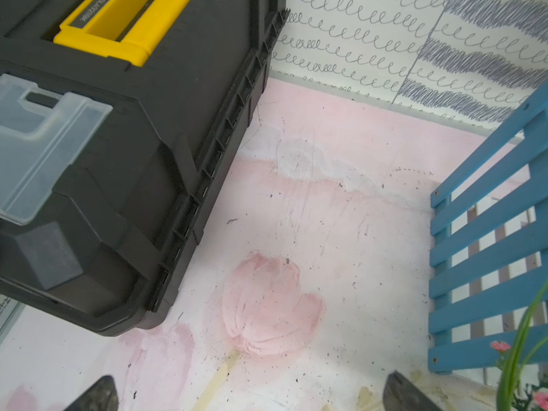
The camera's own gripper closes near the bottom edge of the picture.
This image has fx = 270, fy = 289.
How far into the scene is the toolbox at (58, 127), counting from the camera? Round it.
Approximately 15 centimetres
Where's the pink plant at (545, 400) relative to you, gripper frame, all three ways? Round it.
Right: 14 centimetres, down: 4 centimetres, forward: 2 centimetres
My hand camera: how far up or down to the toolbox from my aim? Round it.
Up: 7 centimetres
